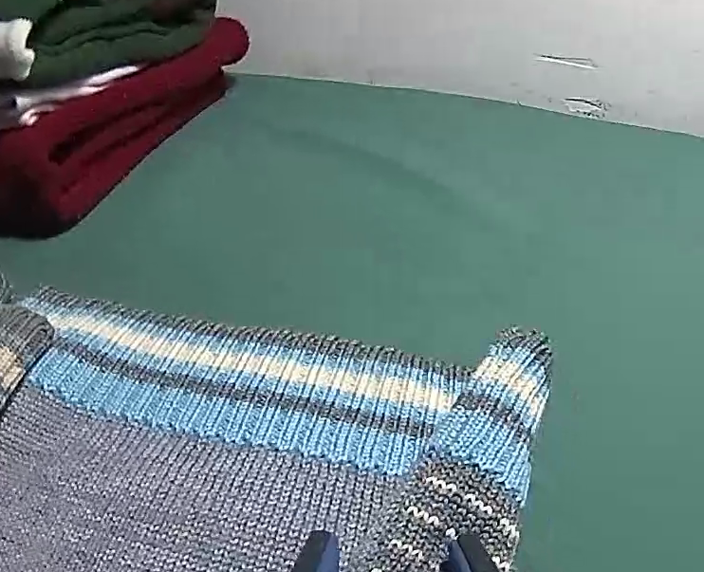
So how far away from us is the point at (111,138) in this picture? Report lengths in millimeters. 335
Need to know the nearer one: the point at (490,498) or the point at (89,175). point at (490,498)
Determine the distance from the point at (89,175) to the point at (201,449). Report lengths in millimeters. 182
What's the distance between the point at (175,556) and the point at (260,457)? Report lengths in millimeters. 39
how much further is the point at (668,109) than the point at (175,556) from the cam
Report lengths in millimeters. 251
